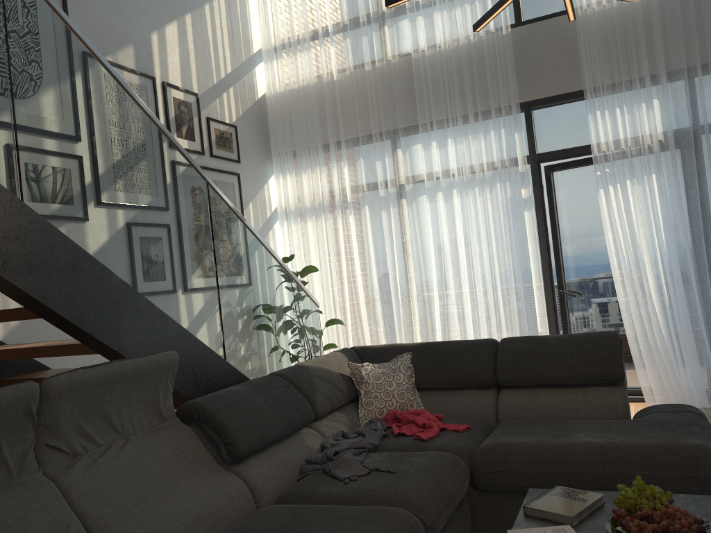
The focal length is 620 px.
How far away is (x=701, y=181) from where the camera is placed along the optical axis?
14.7 feet

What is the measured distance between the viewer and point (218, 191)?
3.15 m

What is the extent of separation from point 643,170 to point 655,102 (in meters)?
0.51

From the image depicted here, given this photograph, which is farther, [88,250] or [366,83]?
[366,83]

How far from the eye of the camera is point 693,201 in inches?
173

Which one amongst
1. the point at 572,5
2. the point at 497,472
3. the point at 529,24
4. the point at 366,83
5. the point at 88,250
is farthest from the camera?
the point at 366,83

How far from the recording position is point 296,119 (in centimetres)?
570

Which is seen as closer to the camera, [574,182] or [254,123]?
[574,182]

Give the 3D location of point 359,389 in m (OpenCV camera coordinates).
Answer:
(0.02, 0.68, 3.39)

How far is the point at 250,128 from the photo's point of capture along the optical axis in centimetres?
565

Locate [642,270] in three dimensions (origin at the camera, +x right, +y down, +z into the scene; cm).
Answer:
(206, 3, 442)

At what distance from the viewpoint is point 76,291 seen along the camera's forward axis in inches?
88.2

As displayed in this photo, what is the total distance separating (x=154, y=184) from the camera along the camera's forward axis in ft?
8.98

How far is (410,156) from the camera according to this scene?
5.36 meters

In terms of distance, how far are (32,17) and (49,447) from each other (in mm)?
1530

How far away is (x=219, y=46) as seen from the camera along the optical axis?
5.34 metres

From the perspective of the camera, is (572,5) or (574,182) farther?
(574,182)

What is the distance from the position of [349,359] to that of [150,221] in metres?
1.50

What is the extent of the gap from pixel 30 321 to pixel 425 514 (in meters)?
2.46

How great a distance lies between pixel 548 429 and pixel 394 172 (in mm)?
3009

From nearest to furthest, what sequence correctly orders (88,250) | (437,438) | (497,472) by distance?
(88,250), (497,472), (437,438)

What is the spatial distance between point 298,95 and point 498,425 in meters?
3.73

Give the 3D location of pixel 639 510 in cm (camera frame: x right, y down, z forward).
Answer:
(83, 71, 179)
